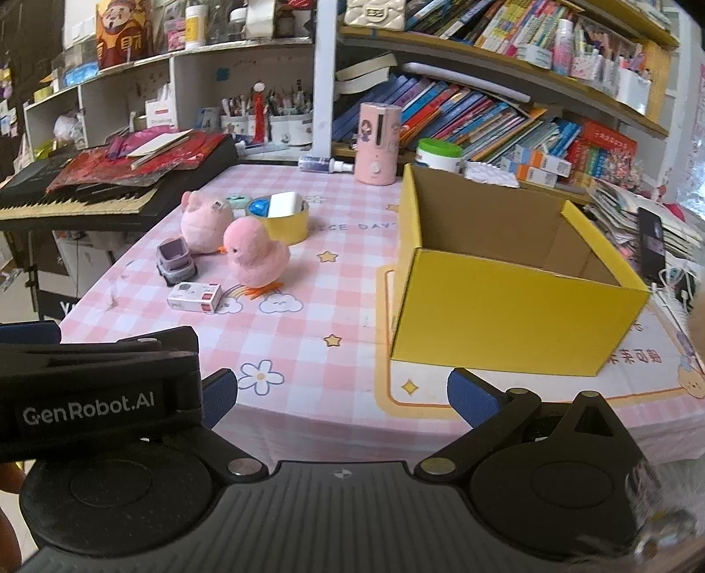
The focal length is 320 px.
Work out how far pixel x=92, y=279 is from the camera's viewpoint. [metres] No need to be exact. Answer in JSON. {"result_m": 1.12}
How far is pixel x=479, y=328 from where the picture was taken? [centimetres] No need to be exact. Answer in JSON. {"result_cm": 26}
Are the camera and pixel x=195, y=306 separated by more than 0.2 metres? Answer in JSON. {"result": true}
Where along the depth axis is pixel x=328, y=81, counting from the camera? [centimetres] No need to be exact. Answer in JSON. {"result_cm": 59}
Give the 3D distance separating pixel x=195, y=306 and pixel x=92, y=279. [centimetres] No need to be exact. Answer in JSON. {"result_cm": 120}
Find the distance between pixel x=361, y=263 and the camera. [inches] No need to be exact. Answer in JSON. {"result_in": 17}
